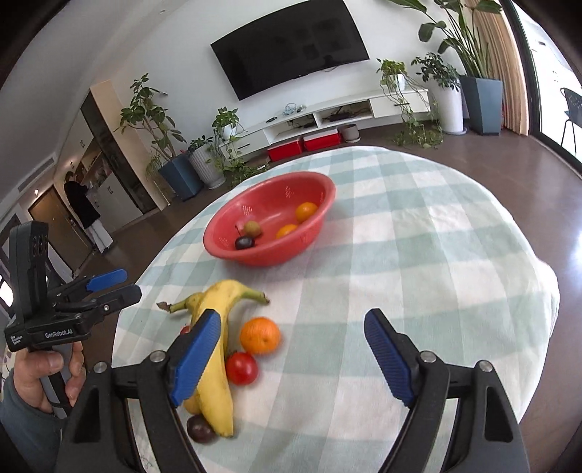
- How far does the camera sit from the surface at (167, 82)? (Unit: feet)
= 5
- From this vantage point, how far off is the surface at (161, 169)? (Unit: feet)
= 7
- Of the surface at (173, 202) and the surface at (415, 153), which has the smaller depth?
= surface at (415, 153)
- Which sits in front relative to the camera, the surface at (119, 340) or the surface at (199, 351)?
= surface at (199, 351)
